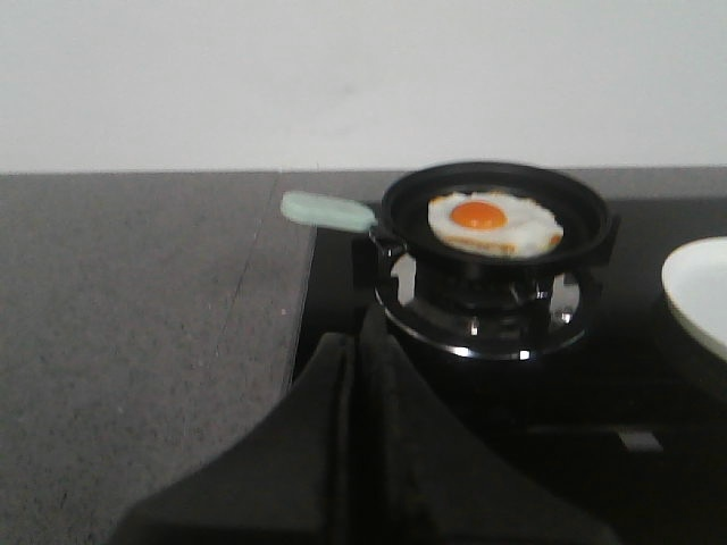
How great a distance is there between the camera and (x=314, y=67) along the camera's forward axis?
63.8 cm

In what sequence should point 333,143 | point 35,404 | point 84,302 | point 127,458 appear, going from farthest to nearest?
point 333,143 > point 84,302 > point 35,404 > point 127,458

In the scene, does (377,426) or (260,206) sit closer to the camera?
(377,426)

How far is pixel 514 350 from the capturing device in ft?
1.28

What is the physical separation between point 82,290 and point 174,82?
0.28 meters

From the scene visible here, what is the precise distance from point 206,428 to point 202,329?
0.10 metres

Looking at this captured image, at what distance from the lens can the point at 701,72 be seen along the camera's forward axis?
0.64m

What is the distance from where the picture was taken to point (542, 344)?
15.56 inches

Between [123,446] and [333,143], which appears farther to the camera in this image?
[333,143]

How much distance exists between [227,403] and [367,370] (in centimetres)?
28.4

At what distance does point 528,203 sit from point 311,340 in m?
0.20

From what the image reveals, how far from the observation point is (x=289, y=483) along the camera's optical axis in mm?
63

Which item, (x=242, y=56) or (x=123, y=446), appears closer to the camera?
(x=123, y=446)

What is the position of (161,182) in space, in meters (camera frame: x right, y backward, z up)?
(-0.247, -0.681, 0.079)

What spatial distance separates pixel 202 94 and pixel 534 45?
1.255 ft

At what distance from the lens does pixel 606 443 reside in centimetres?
33.3

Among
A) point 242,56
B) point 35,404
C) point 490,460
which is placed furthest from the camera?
point 242,56

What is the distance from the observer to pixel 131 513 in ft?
0.17

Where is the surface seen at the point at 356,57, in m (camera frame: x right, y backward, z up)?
(-0.009, -0.632, 0.215)

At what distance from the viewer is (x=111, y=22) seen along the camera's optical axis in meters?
0.61

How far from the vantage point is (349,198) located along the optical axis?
0.63 meters

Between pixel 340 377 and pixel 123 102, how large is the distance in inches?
25.59

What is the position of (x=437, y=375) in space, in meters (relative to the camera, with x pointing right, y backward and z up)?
(0.050, -0.383, -0.088)
